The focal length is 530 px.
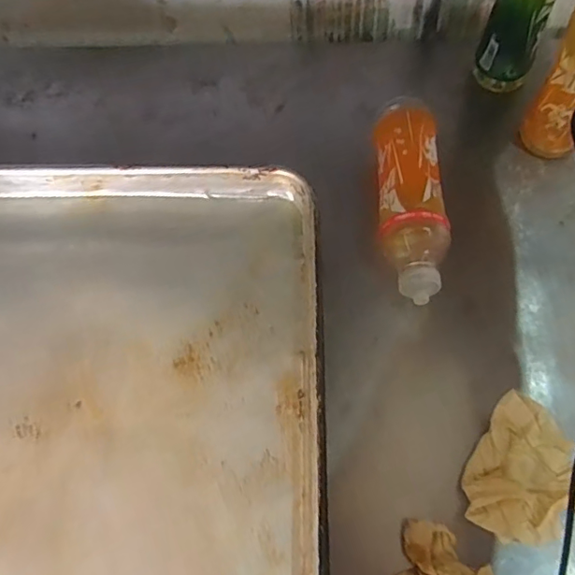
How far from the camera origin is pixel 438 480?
18.03 inches

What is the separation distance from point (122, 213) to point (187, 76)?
0.904 ft

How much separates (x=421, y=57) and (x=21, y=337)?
58.1 centimetres

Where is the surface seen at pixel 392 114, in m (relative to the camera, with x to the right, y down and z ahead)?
(0.112, -0.182, 0.557)

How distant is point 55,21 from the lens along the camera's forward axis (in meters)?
0.73

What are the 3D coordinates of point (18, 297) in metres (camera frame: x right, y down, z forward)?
(-0.225, 0.010, 0.469)

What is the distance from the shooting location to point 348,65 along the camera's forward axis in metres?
0.69

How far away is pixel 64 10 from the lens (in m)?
0.72

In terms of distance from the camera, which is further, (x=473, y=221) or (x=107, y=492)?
(x=473, y=221)

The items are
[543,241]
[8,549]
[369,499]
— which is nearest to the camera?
[8,549]

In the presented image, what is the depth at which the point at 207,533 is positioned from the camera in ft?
1.19

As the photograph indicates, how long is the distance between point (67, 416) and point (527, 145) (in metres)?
0.56

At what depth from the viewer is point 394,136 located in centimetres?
54.9

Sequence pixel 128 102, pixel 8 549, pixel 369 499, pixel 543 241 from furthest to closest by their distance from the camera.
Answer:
1. pixel 128 102
2. pixel 543 241
3. pixel 369 499
4. pixel 8 549

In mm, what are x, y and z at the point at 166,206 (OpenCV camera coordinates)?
(-108, -73, 496)

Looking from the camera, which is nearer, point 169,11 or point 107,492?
point 107,492

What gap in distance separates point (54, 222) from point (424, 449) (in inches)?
15.37

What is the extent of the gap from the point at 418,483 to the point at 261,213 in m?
0.28

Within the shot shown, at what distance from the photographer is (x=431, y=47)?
71.1 cm

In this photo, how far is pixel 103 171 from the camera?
0.49 metres

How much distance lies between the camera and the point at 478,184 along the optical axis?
703 millimetres

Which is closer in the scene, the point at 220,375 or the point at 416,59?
the point at 220,375

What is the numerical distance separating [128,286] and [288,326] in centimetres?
14.1
